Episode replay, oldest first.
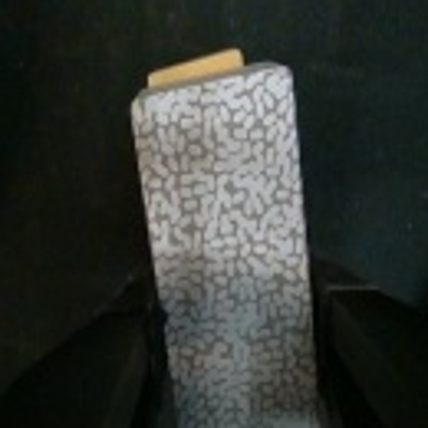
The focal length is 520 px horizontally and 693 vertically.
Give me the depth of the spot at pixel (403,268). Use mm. 179 mm
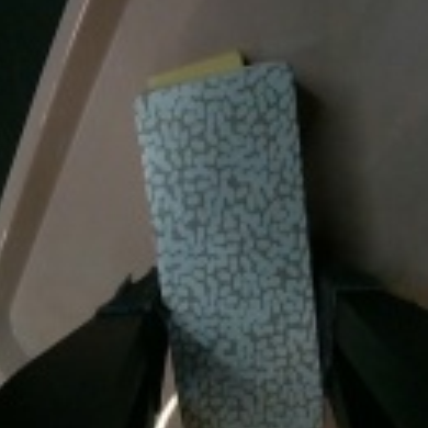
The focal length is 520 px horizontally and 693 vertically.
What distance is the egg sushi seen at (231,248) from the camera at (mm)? 119 mm
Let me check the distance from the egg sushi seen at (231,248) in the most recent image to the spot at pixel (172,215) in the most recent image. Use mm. 15 mm
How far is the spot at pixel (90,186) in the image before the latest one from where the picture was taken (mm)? 168 mm
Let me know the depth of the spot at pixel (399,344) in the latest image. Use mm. 93 mm
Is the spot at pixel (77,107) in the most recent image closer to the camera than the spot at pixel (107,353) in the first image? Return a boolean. false
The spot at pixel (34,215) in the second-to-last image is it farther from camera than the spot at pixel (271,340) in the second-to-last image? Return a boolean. true
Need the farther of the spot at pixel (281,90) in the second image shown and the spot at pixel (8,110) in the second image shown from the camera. the spot at pixel (8,110) in the second image shown
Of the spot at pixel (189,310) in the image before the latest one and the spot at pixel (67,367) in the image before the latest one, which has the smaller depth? the spot at pixel (67,367) in the image before the latest one
